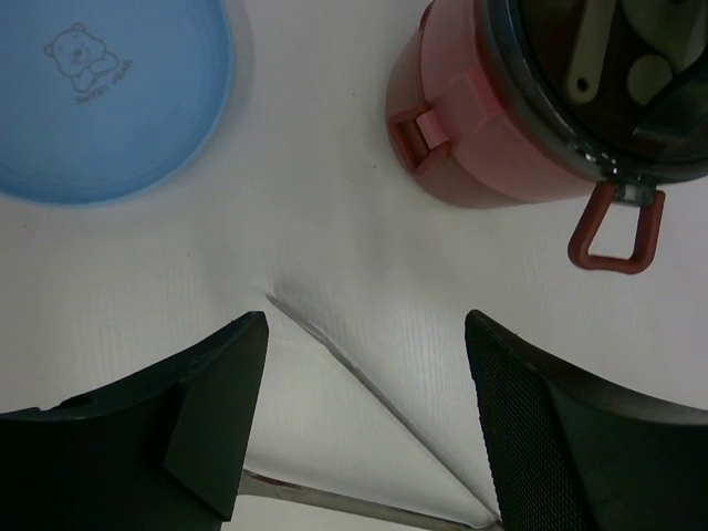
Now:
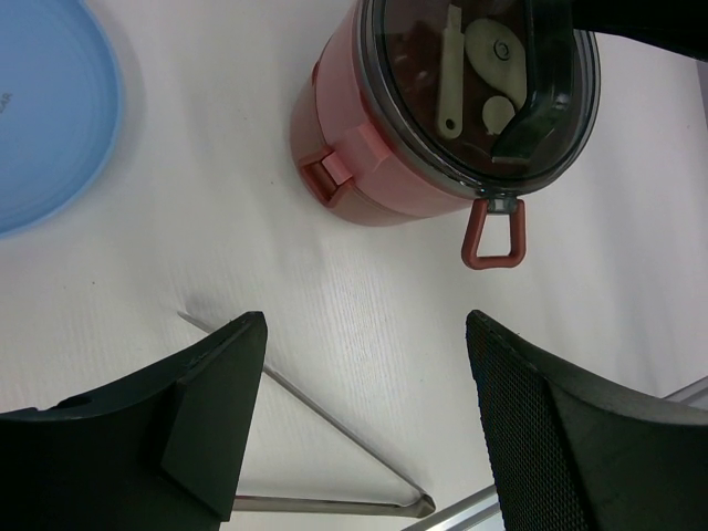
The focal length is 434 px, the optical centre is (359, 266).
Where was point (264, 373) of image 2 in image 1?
[346, 369]
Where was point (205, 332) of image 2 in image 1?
[289, 317]
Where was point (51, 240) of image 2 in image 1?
[152, 209]
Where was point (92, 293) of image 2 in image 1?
[185, 265]
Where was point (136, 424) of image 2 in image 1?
on the gripper
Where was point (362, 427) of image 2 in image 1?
[441, 437]
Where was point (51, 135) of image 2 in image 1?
[161, 103]
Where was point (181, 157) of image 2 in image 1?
[283, 132]
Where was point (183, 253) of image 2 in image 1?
[275, 233]
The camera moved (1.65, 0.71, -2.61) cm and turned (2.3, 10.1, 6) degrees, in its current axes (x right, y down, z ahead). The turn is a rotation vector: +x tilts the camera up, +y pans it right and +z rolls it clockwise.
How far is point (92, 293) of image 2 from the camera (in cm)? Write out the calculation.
In image 1: (185, 265)
Lens distortion: small
Without the rotation = (185, 265) rotated by (-2.3, -10.1, -6) degrees = (90, 307)
Disparity in y = 307 - 293 = 14 px
Pixels from centre = 307 - 266 = 41 px
Depth = (focal length × move down - pixels from centre × move ahead) / disparity = (434 × 0.71 - 41 × (-2.61)) / 14 = (308.14 - (-107.01)) / 14 = 415.15 / 14 = 29.7 cm
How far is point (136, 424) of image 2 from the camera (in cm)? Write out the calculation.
In image 1: it moves with the camera, so can't triangulate
Depth ≈ 6.9 cm
